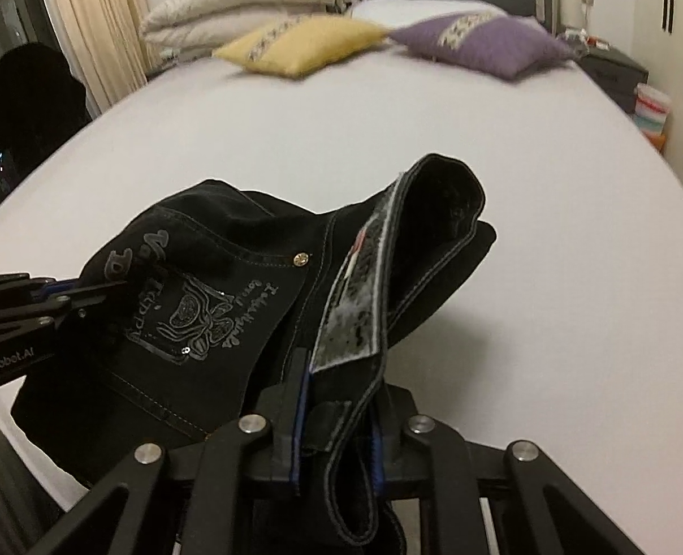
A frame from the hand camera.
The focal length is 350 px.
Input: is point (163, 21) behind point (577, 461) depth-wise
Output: yes
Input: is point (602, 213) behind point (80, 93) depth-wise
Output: no
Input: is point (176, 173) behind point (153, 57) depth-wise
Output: no
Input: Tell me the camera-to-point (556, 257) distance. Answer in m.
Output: roughly 0.278 meters
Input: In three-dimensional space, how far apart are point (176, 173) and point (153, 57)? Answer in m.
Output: roughly 2.063 meters
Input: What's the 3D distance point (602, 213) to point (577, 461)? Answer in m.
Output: roughly 0.287 meters
